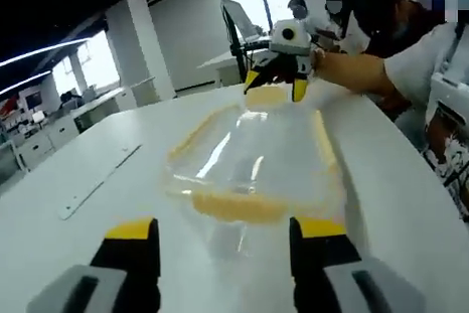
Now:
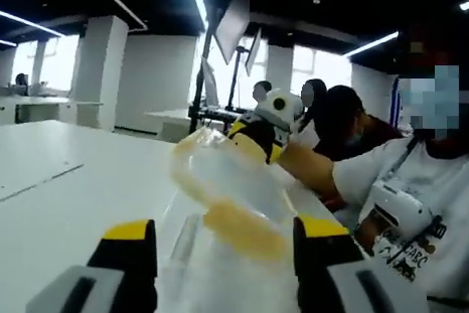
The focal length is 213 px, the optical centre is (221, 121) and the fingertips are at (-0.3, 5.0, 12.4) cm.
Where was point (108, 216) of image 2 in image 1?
[165, 189]
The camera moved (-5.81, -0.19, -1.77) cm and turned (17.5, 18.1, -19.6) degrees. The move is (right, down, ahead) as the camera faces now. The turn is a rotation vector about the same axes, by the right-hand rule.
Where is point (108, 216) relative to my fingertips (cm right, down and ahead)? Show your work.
In image 1: (165, 189)
Lens distortion: too large to triangulate
Depth ≈ 26.2 cm
Right of the camera ≈ -16.9 cm
Down from the camera ≈ 14.2 cm
From the fingertips = (right, down, depth) - fingertips = (-16.9, 14.2, 26.2) - (-0.3, 5.0, 12.4) = (-16.6, 9.2, 13.8) cm
Between the fingers? no
